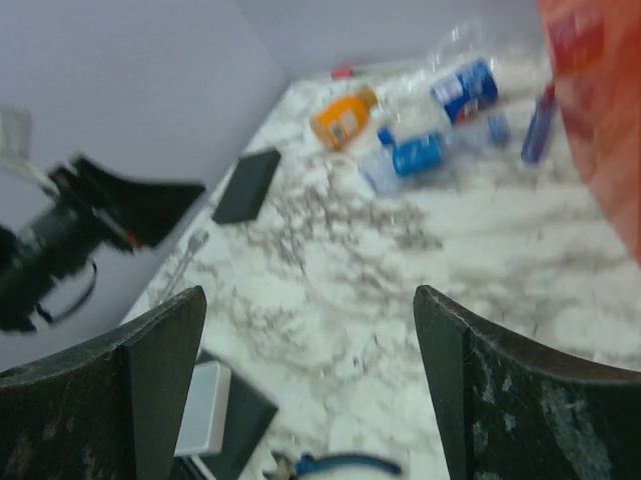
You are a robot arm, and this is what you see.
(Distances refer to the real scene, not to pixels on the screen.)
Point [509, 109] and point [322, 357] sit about 0.416 metres from each other.
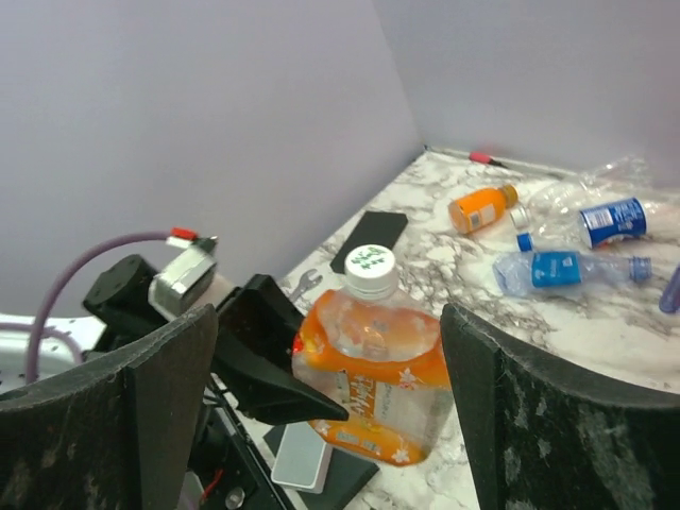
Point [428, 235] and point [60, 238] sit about 0.645 metres from each other.
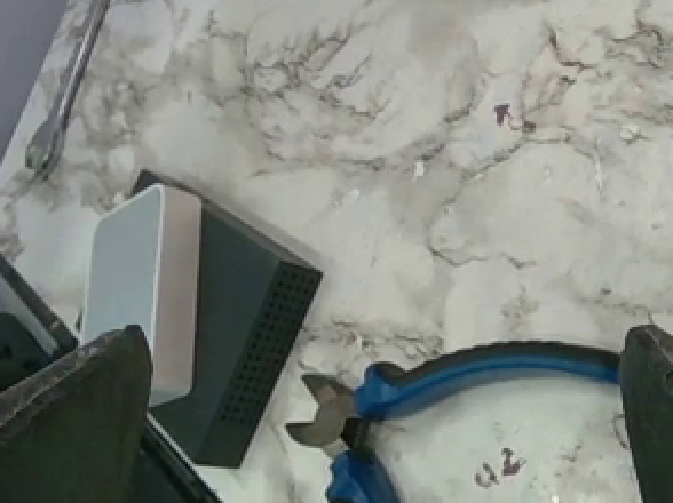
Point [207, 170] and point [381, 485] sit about 0.238 metres from each other.
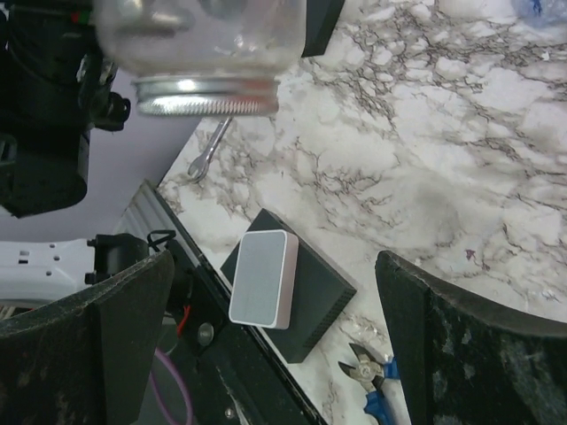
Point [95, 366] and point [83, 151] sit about 0.217 metres from each other.
